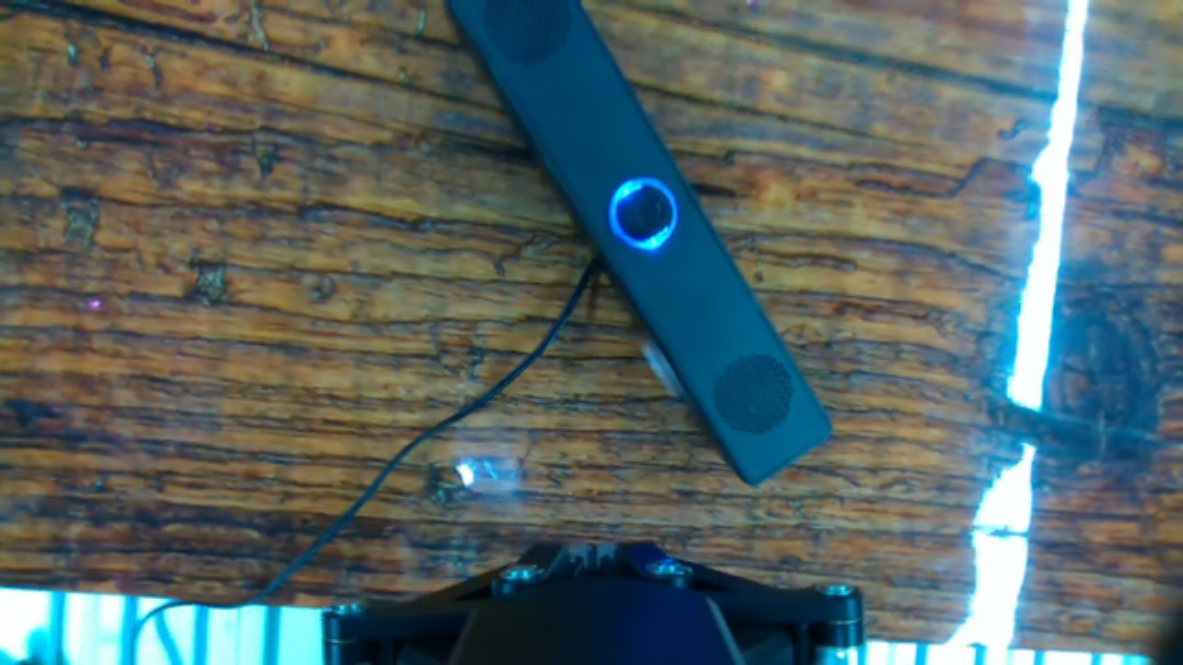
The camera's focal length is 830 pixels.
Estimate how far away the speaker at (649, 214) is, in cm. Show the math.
Actual span: about 5.9 cm
Edges: (598, 245), (691, 189)
Span in the image = sqrt((691 - 598)^2 + (245 - 189)^2) = 109 px
Distance from the camera = focal length * actual span / span in the image = 830 * 5.9 / 109 = 44.9 cm
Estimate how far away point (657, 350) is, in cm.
47.4
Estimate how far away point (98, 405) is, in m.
0.478
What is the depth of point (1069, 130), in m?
0.518
